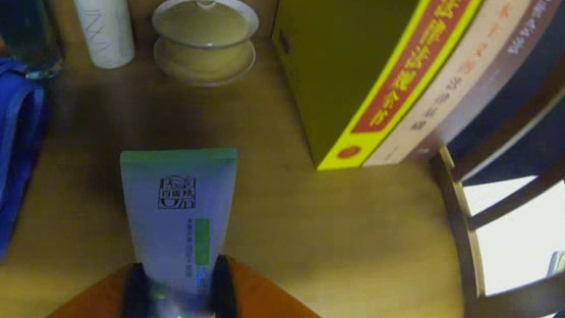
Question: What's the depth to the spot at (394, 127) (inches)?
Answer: Depth: 8.8 inches.

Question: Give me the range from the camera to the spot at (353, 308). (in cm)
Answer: Approximately 21.3 centimetres.

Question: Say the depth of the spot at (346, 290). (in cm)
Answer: About 21.8 centimetres.

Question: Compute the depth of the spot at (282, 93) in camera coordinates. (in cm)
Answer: 29.9 centimetres.

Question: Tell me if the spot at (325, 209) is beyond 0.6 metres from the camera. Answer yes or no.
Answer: no

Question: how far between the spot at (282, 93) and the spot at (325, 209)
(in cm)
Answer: My estimate is 12.6 centimetres.

